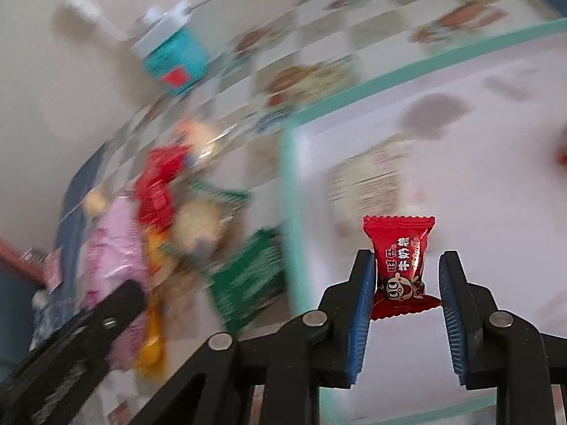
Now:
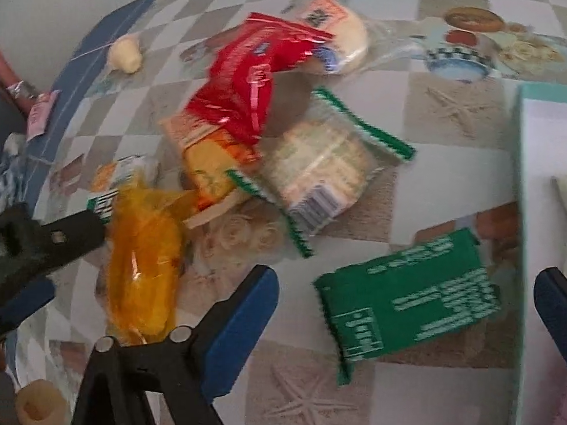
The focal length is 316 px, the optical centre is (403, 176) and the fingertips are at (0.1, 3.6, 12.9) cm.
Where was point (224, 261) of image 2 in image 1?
[178, 302]
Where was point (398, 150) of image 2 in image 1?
[240, 197]
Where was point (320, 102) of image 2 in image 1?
[190, 190]
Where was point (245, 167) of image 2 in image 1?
[167, 242]
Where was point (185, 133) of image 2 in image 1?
[139, 237]
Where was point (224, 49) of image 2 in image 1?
[140, 180]
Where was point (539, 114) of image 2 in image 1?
[314, 133]
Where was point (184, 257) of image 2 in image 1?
[160, 309]
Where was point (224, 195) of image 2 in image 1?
[163, 262]
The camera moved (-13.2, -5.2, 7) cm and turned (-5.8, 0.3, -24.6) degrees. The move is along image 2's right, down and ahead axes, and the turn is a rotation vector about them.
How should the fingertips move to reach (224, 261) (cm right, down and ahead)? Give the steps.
Same point in image 1: (178, 302)
Lens distortion: noticeable, but triangulation still works here
Without the rotation = (178, 302) rotated by (5.8, -0.3, 24.6) degrees = (155, 165)
Disparity in y = 165 - 261 = -96 px
Pixels from centre = 165 - 176 = -11 px
Depth = (focal length * move down - pixels from centre * move ahead) / disparity = (316 * (-5.2) - (-11) * 7) / (-96) = (-1643.2 - (-77)) / (-96) = -1566.2 / (-96) = 16.3 cm
Right of the camera: about -10.9 cm
Down from the camera: about 5.1 cm
From the fingertips = (right, down, depth) - fingertips = (-10.9, 5.1, 16.3) - (0.1, 3.6, 12.9) = (-11.0, 1.5, 3.4) cm
Is that point where the fingertips would close? no
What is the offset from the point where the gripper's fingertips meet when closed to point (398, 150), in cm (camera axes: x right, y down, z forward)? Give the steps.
Same point in image 1: (240, 197)
Lens distortion: too large to triangulate
Depth by eye: about 17.7 cm
Right of the camera = (x - centre x) * depth / focal length = (398 - 403) * 17.7 / 316 = -0.3 cm
Down from the camera = (y - centre y) * depth / focal length = (150 - 176) * 17.7 / 316 = -1.5 cm
From the fingertips = (right, down, depth) - fingertips = (-0.3, -1.5, 17.7) - (0.1, 3.6, 12.9) = (-0.4, -5.1, 4.8) cm
Is that point where the fingertips would close? no
